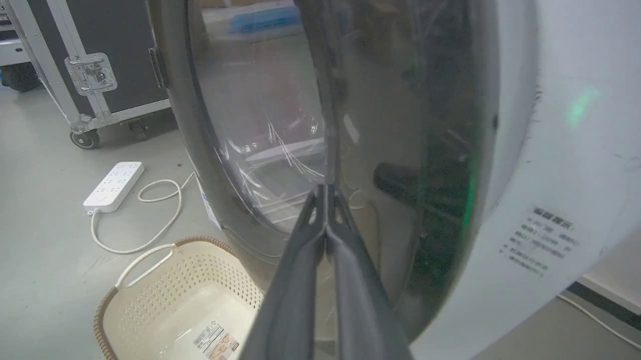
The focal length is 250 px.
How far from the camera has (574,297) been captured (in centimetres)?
60.0

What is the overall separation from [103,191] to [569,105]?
1076 mm

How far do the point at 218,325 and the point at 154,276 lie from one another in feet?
0.56

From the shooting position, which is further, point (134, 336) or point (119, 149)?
point (119, 149)

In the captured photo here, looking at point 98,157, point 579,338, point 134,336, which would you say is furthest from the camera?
point 98,157

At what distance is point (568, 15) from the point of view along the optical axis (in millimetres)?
103

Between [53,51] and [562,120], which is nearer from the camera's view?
[562,120]

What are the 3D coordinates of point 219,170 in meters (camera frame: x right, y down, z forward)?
(-0.151, -0.013, 0.373)

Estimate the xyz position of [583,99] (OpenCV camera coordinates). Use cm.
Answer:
(12.7, -3.8, 11.0)

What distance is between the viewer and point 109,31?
0.80 meters

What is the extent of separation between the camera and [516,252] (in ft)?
0.53

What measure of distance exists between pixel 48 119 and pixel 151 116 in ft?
2.00

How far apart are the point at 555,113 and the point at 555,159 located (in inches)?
1.00

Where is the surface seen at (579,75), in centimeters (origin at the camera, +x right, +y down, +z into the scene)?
(12.3, -4.9, 10.8)

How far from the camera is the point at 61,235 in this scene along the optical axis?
26.62 inches

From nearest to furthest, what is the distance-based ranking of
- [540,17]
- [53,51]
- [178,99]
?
[540,17] < [178,99] < [53,51]

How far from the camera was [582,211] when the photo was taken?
0.13m

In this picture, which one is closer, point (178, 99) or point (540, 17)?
point (540, 17)

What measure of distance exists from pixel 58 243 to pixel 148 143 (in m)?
0.56

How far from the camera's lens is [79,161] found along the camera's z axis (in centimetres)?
95.7

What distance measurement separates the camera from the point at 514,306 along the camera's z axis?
17.6cm

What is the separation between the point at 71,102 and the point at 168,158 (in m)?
0.36

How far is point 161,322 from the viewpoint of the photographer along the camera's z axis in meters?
0.51
